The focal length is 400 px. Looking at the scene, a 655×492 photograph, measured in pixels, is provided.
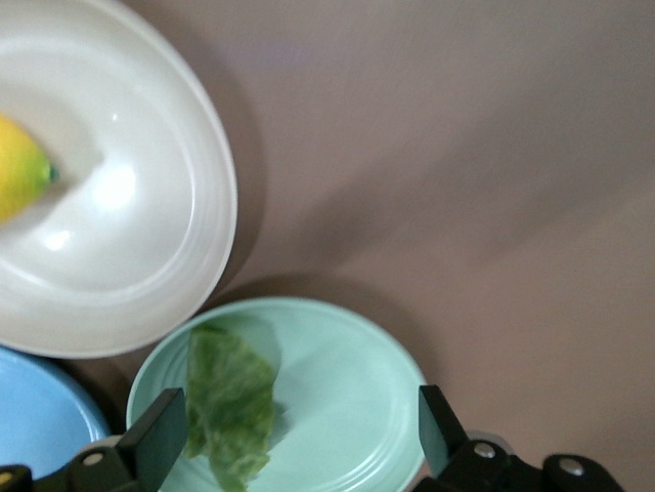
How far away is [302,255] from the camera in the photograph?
23.9cm

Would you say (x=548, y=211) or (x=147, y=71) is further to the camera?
(x=548, y=211)

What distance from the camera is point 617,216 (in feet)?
0.752

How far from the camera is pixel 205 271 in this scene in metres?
0.229

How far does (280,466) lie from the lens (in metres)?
0.298

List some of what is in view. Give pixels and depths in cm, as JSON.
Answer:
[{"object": "lettuce", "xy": [230, 405], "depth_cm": 25.7}, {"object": "beige plate", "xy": [195, 165], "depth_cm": 21.6}, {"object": "lemon", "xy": [20, 180], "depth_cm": 19.3}, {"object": "mint plate", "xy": [348, 380], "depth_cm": 26.7}]

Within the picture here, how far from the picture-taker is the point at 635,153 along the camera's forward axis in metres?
0.216

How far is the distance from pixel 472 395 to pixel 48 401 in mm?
297

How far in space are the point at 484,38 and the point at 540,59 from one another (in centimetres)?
3.2

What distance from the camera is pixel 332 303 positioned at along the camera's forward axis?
0.819ft

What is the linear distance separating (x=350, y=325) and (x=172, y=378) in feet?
0.410

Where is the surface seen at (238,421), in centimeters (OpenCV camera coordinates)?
(-6.0, 11.5, 26.0)

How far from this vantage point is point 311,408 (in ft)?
0.910

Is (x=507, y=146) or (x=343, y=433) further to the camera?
(x=343, y=433)

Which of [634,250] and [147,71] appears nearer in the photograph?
[147,71]

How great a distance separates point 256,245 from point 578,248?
194 mm

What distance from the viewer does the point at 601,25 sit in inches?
7.68

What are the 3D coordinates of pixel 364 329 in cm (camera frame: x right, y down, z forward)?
(2.2, 5.1, 24.8)
